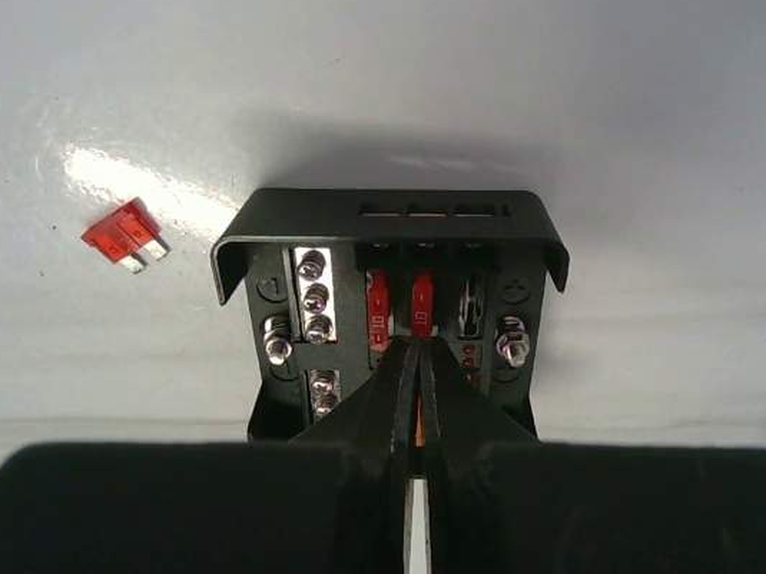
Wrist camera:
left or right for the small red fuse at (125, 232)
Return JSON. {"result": "left"}
